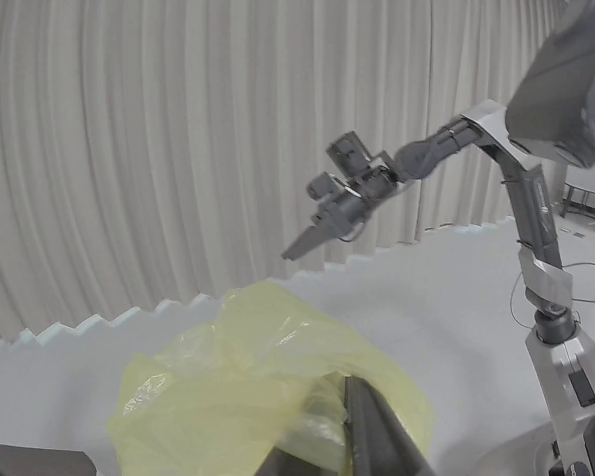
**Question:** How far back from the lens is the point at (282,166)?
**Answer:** 1.31 m.

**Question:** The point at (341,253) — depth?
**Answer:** 1.64 m.

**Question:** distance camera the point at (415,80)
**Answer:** 1.34 m.

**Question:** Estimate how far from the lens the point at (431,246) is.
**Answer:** 1.88 m.

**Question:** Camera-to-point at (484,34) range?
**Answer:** 1.25 m.

